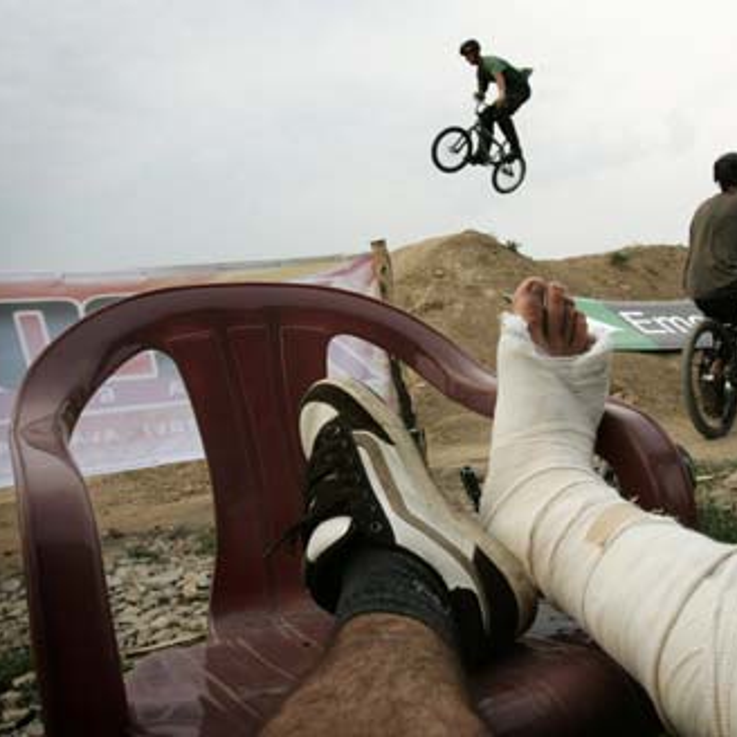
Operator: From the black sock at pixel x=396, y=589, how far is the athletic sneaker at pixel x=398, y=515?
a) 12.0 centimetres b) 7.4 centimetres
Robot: b)
